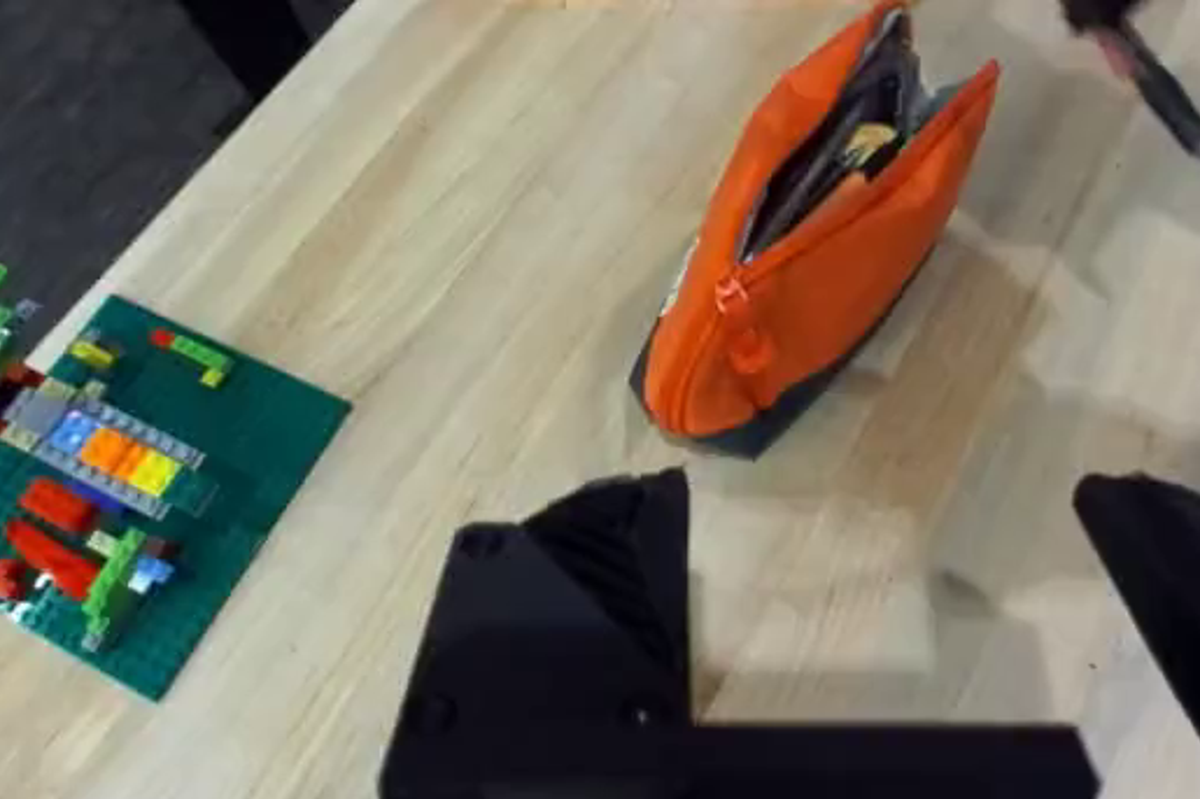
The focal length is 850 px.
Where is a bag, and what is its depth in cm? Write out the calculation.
Pixel: (870, 208)
Endpoints: (721, 181), (907, 283)
Size in the image = √((907 − 721)² + (283 − 181)²) = 212 px
True size ≈ 9.5 cm
Depth = focal length × true size / size in the image = 850 × 9.5 / 212 = 38.1 cm
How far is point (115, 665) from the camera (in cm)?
39.0
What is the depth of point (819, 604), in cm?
38.3
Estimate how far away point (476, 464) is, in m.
0.418
